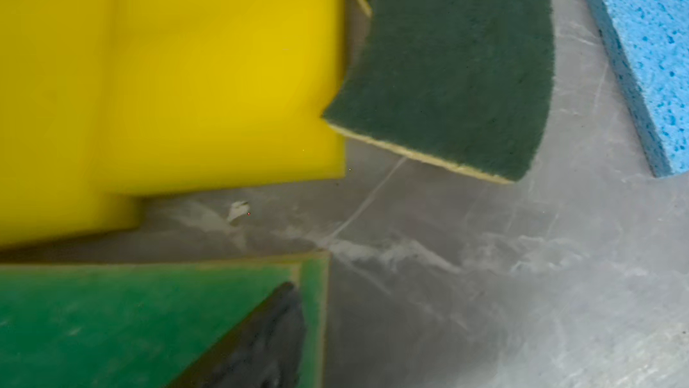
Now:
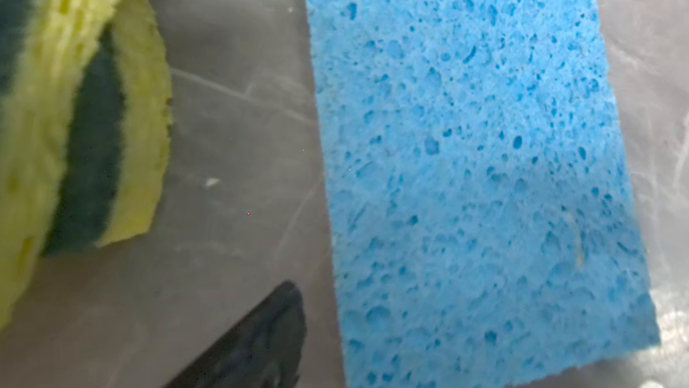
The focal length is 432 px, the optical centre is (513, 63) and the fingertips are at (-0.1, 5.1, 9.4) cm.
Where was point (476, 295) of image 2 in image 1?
out of view
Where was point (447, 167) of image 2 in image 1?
[679, 48]
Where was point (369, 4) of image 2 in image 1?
out of view
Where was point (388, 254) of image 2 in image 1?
[666, 91]
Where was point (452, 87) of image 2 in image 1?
[670, 11]
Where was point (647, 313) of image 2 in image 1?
out of view
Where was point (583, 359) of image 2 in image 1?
out of view
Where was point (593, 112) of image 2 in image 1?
out of view
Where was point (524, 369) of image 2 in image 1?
out of view
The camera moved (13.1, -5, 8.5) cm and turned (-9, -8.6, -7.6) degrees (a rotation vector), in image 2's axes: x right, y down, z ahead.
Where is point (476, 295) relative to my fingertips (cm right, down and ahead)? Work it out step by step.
In image 1: out of view, so can't triangulate
Depth: about 10.7 cm
Right of the camera: about -0.9 cm
Down from the camera: about 5.4 cm
Offset = (right, down, depth) - fingertips = (-0.9, 5.4, 10.7) - (-0.1, 5.1, 9.4) = (-0.8, 0.3, 1.3) cm
Between the fingers? maybe
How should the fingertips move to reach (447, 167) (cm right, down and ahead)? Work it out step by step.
In image 1: (679, 48)
Lens distortion: small
Without the rotation = (679, 48) rotated by (9, 8.6, 7.6) degrees = (767, 4)
Shift in x = 767 - 447 = 320 px
Pixels from centre = 767 - 513 = 254 px
Depth = (focal length * move right - pixels from centre * move ahead) / shift = (432 * 13.1 - 254 * 8.5) / 320 = (5659.2 - 2159) / 320 = 3500.2 / 320 = 10.9 cm
Right of the camera = (x - centre x) * depth / focal length = (447 - 513) * 10.9 / 432 = -1.7 cm
Down from the camera = (y - centre y) * depth / focal length = (167 - 63) * 10.9 / 432 = 2.6 cm
Offset = (right, down, depth) - fingertips = (-1.7, 2.6, 10.9) - (-0.1, 5.1, 9.4) = (-1.6, -2.5, 1.5) cm
Between the fingers? no
